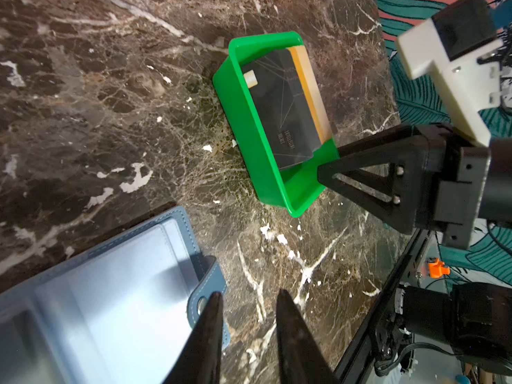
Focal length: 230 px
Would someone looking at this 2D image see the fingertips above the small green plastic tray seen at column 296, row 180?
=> no
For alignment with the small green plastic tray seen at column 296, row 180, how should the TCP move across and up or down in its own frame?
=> right by 0.050 m, then down by 0.021 m
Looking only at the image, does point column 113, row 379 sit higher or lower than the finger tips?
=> lower
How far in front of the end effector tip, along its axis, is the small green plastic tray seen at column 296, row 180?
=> roughly 0.133 m
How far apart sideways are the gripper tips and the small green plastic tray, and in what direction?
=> right by 0.050 m
